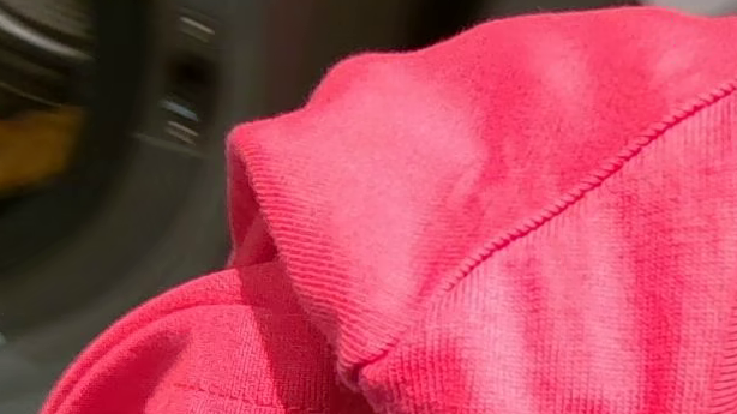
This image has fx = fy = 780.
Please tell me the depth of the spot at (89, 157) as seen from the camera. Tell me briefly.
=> From where the picture was taken, the spot at (89, 157) is about 457 mm away.
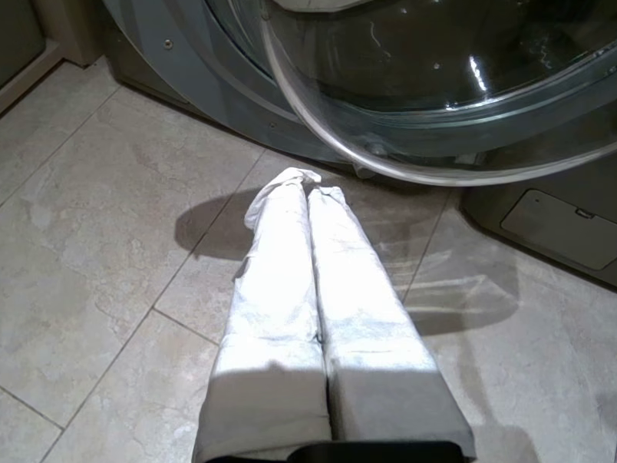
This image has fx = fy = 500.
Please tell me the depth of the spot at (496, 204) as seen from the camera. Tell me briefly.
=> From where the picture was taken, the spot at (496, 204) is about 826 mm away.
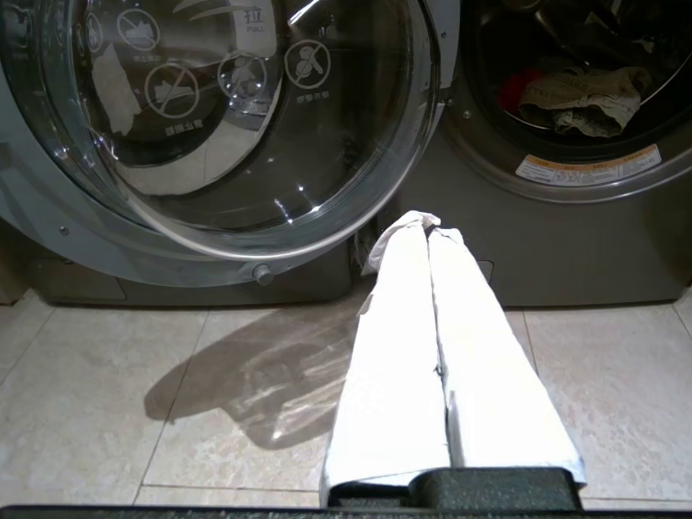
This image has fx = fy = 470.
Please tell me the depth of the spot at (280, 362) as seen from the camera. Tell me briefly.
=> From where the picture was taken, the spot at (280, 362) is about 926 mm away.
